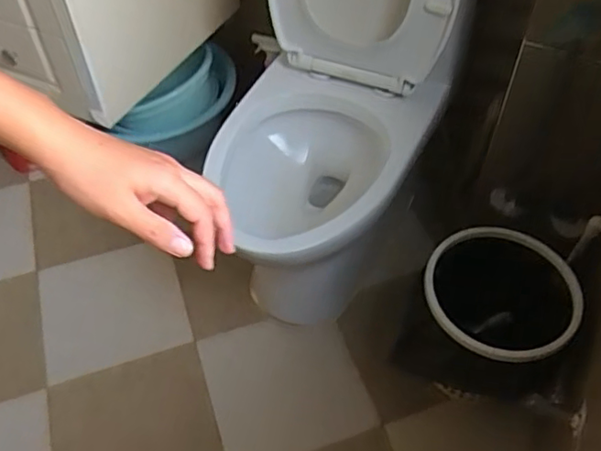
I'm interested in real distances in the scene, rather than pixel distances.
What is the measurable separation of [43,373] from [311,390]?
1.782 feet

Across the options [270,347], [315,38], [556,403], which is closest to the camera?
[556,403]

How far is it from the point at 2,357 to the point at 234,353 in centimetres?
48.1

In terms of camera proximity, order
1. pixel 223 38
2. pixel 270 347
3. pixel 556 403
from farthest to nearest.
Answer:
pixel 223 38 → pixel 270 347 → pixel 556 403

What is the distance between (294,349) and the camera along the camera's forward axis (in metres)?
1.216

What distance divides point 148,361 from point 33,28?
67.8 cm

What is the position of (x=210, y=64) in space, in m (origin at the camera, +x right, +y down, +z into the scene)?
(-0.237, -0.424, 1.568)

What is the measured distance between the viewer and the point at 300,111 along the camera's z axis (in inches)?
45.67

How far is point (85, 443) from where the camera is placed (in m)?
1.126

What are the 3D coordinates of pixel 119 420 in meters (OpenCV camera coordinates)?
(-0.349, 0.376, 1.156)

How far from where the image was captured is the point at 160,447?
1.121 meters

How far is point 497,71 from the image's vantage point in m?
1.295

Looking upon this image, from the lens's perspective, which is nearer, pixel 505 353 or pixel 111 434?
pixel 505 353

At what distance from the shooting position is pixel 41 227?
1.457m

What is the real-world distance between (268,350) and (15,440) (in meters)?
0.495

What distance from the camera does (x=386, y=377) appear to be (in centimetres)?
115.1

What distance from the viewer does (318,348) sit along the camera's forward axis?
1213 mm

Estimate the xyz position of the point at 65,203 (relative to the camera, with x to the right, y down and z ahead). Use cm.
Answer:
(-57.7, -5.3, 147.7)

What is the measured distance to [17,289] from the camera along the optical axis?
4.471 feet

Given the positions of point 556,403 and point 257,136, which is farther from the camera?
point 257,136

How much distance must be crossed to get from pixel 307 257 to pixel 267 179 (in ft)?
1.041

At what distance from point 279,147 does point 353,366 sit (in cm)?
46.4

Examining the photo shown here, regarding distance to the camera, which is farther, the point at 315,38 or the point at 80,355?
the point at 80,355
